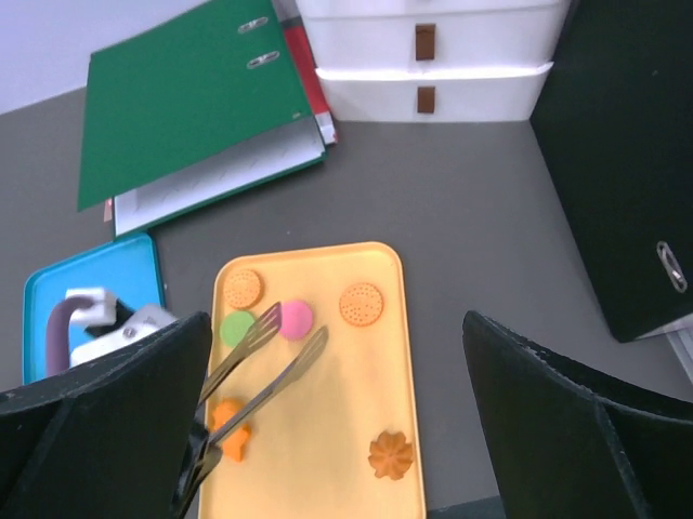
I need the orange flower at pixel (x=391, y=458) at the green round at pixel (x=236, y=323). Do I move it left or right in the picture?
Left.
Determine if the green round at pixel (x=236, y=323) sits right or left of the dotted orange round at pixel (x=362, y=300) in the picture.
Left.
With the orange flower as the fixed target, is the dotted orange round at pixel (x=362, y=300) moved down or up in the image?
Down.
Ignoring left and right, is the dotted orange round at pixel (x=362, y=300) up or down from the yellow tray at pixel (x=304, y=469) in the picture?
Up.
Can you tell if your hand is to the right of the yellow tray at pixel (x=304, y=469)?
Yes.
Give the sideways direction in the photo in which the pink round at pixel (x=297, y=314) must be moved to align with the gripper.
Right.
